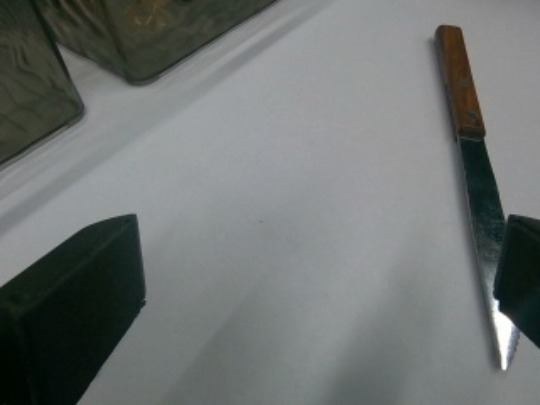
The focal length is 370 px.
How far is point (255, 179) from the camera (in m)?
0.17
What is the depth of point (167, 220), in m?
0.15
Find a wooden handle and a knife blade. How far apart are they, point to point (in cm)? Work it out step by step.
Wooden handle: at (458, 80), depth ≈ 19.9 cm
Knife blade: at (486, 223), depth ≈ 14.8 cm
Difference in the image plane ≈ 7.6 cm
Depth difference = 19.9 - 14.8 = 5.1 cm
Distance = √(difference in the image plane² + depth difference²) = √(7.6² + 5.1²) = 9.2 cm
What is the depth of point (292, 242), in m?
0.15
